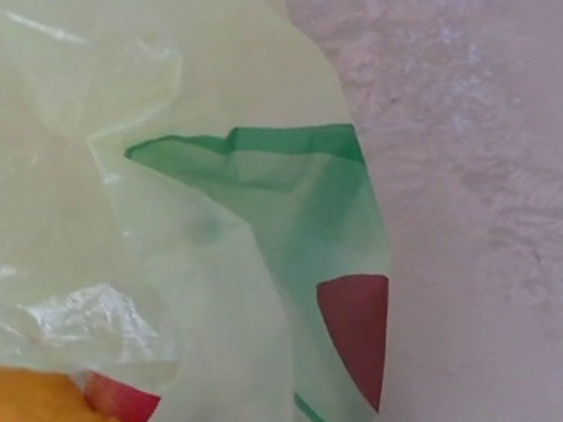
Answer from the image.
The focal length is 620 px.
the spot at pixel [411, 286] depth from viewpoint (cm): 27.7
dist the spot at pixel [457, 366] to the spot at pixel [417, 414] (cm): 2.8
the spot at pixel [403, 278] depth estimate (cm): 27.8
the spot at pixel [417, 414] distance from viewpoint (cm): 27.4
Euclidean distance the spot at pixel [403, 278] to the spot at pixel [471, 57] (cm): 10.3
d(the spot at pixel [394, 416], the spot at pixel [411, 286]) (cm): 5.9
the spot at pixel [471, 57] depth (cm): 27.6
